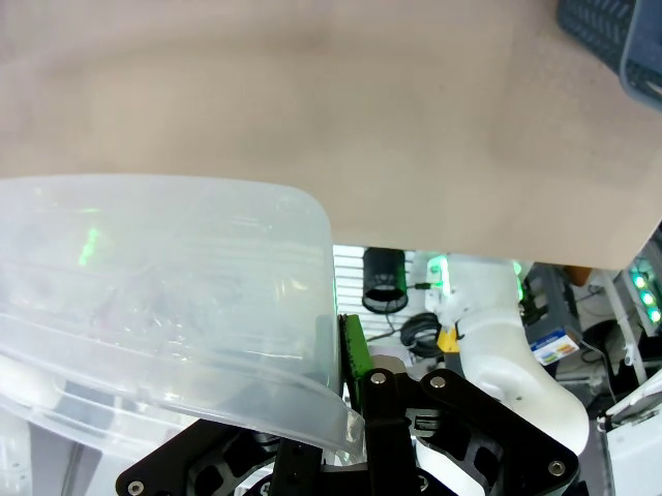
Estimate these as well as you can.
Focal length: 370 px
how far away is the surface at [541, 340] from the camera in this shot
(in millimeters) Number only. 1431
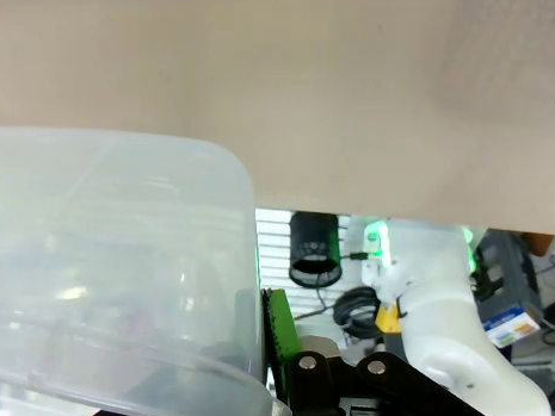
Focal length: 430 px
how far away is the surface at [293, 37] from the camera in this shot
(in millimeters) Number only. 333
